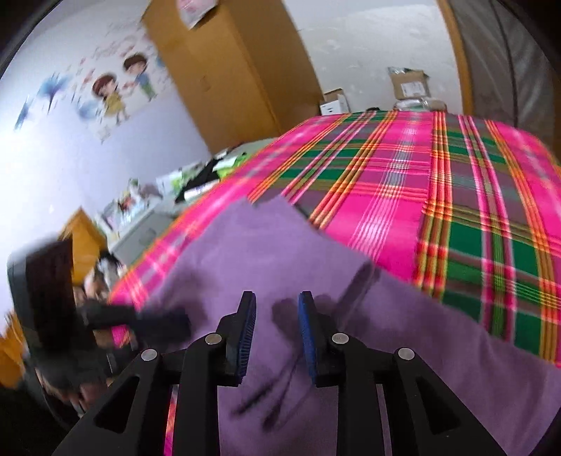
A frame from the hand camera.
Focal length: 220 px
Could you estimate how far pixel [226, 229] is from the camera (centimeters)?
Its depth is about 25.4 cm.
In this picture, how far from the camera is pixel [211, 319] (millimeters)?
Looks like 170 mm.
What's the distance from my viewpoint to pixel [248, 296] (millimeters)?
I'd estimate 114 mm.
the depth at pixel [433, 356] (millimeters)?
Roughly 91 mm.
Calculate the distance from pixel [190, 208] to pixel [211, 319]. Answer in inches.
About 12.3 in apart.
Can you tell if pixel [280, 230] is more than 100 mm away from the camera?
Yes.
